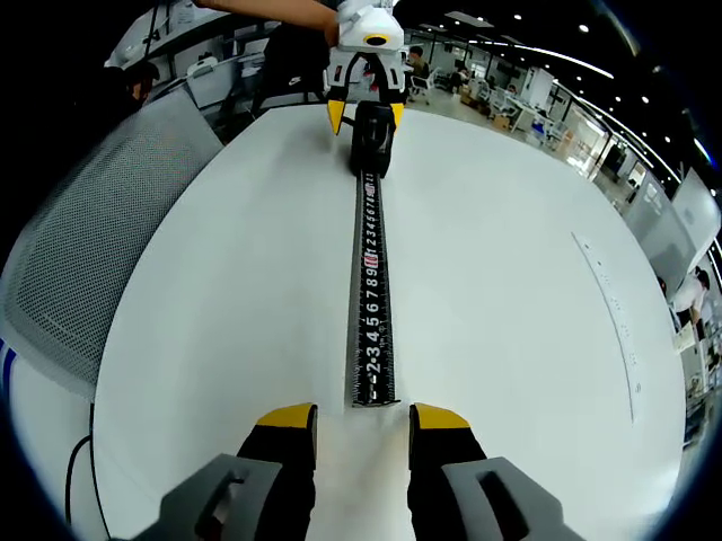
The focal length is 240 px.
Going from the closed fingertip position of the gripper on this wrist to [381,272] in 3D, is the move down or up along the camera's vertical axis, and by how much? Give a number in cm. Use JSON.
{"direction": "up", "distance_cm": 7.4}

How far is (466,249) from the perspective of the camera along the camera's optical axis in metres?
0.20

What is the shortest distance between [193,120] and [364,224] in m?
0.36

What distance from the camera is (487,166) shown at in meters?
0.32

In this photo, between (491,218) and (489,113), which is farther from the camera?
(489,113)

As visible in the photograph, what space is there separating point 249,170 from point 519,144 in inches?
26.42

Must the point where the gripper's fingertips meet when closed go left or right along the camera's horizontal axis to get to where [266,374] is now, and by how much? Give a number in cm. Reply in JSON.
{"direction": "left", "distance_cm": 6.4}

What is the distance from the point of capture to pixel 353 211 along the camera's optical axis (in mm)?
218

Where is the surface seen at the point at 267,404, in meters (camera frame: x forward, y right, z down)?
(0.123, -0.057, 0.069)

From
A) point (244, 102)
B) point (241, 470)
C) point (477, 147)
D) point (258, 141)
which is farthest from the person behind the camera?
point (244, 102)

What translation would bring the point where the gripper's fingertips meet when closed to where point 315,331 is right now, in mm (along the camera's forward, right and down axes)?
(26, -35, -33)

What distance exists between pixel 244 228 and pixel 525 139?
4704mm

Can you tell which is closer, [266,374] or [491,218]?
[266,374]

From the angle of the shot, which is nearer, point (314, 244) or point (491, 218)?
point (314, 244)

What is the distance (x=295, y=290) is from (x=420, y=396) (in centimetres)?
11.1

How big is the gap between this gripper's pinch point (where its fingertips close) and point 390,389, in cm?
1.2

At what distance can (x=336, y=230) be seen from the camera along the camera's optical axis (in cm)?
20.2

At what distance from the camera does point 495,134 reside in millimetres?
471

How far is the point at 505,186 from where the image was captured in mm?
292

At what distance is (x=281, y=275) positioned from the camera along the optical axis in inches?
6.79

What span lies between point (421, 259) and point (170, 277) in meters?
0.22

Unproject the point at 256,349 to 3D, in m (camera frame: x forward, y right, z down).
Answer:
(0.140, -0.069, 0.040)

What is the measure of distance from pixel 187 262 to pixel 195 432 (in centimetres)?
14.3

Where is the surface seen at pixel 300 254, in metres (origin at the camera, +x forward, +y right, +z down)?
(0.185, -0.050, -0.027)

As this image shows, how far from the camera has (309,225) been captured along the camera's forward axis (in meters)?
0.20

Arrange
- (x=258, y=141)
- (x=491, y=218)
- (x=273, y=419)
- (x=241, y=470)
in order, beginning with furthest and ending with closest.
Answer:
(x=258, y=141)
(x=491, y=218)
(x=273, y=419)
(x=241, y=470)

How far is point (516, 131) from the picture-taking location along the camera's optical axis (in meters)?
3.01
